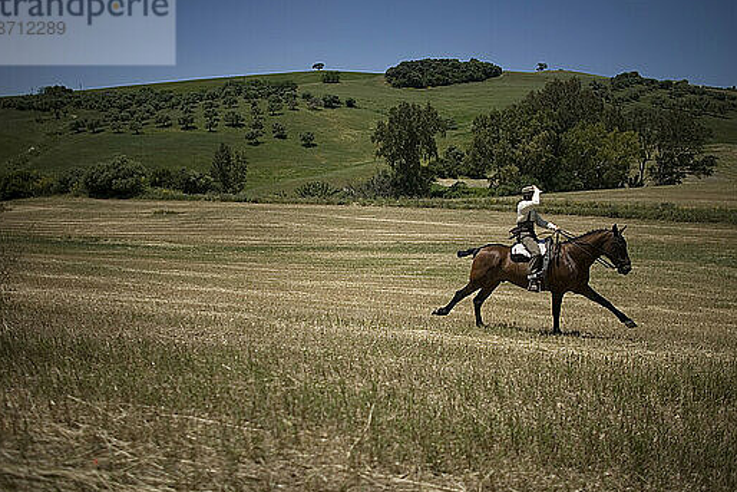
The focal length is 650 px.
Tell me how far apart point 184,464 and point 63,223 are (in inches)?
1965

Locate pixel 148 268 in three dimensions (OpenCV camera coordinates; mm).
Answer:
(-9294, 972, 27715)

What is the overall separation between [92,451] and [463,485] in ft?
9.47

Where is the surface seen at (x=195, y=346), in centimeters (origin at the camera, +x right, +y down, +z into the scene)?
(-246, 143, 932)

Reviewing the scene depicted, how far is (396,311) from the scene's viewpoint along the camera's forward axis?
58.1 feet

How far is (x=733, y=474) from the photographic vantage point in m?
5.44

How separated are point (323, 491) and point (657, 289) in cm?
2512

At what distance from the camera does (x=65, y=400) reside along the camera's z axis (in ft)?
20.0

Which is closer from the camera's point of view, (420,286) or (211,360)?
(211,360)

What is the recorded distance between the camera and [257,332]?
1151 centimetres

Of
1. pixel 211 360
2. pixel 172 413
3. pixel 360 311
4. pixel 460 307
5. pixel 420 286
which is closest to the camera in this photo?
pixel 172 413

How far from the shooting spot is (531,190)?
13.7m

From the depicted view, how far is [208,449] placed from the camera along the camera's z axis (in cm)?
527

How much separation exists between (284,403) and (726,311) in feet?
66.4

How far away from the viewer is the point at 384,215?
57.7 meters

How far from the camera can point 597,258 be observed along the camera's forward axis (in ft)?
48.9

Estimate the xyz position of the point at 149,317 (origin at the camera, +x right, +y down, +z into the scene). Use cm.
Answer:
(-419, 138, 1258)

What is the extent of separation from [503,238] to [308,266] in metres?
15.1

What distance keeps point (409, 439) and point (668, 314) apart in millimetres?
17426

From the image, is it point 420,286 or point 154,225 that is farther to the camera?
point 154,225

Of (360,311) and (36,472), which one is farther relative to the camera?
(360,311)

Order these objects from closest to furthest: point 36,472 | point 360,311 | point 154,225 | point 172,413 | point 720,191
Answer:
point 36,472 → point 172,413 → point 360,311 → point 154,225 → point 720,191

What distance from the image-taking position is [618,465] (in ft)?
18.7
